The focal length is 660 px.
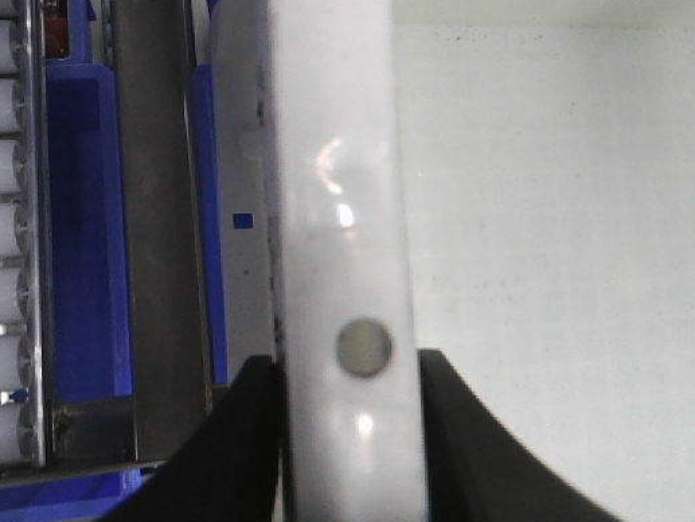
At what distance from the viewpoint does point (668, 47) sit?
329mm

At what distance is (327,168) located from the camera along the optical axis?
8.4cm

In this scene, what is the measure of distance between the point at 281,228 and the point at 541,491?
1.70 inches

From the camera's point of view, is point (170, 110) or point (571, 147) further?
point (170, 110)

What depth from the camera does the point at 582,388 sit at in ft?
0.99

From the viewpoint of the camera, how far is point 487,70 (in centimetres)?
30.0

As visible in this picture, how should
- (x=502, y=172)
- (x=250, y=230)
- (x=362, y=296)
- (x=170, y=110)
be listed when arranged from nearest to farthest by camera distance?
(x=362, y=296) → (x=250, y=230) → (x=502, y=172) → (x=170, y=110)

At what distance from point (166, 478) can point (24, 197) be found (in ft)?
1.03

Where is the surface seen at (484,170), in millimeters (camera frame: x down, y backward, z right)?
(-41, -300, 62)

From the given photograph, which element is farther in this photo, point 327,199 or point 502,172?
point 502,172

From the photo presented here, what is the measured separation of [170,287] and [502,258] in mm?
174

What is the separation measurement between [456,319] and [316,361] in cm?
21.4

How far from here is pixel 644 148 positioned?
1.043 ft

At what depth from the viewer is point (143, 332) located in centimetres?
35.5

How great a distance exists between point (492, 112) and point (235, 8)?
0.402ft

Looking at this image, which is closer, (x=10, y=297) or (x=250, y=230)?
(x=250, y=230)

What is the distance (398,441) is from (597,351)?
0.804 ft

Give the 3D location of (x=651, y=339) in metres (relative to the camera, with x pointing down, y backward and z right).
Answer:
(0.036, -0.312, 0.140)

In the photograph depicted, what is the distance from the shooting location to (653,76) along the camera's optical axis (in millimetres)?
321

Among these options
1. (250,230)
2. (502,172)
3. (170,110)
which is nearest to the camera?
(250,230)

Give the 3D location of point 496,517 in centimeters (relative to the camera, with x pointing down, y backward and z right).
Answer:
(2.7, -7.2, 1.6)

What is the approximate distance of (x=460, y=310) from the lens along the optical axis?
29.2 centimetres

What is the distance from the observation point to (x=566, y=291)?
30.5cm
